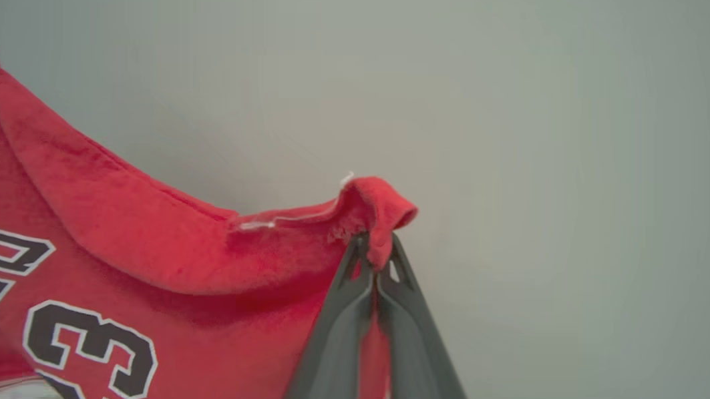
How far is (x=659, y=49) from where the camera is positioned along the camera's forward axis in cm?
25.1

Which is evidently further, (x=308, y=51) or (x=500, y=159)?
(x=308, y=51)

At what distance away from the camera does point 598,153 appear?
0.884ft

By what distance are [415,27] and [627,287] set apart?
11.89 inches

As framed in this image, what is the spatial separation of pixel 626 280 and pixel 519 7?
25.5 centimetres

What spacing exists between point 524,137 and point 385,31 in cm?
15.7

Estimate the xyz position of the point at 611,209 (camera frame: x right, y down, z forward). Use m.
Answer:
(0.219, 0.008, 0.273)

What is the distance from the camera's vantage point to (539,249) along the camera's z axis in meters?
0.30

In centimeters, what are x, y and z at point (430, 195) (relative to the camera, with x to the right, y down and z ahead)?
(7.3, -0.3, 31.8)

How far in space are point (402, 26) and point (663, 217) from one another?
0.908ft

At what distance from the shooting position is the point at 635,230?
270 millimetres

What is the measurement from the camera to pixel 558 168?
0.28 meters

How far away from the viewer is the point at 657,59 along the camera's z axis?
0.25 metres

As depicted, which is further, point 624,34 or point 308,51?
point 308,51

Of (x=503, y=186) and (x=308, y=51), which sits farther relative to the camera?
(x=308, y=51)

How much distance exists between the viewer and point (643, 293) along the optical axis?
279mm

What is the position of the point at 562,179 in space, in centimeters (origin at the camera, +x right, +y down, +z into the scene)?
(17.9, -1.7, 28.0)

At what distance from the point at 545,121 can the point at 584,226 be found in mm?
98

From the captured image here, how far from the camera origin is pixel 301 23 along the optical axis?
32.2 cm

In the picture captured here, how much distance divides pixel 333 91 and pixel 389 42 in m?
0.07

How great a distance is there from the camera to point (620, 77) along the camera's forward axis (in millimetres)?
260
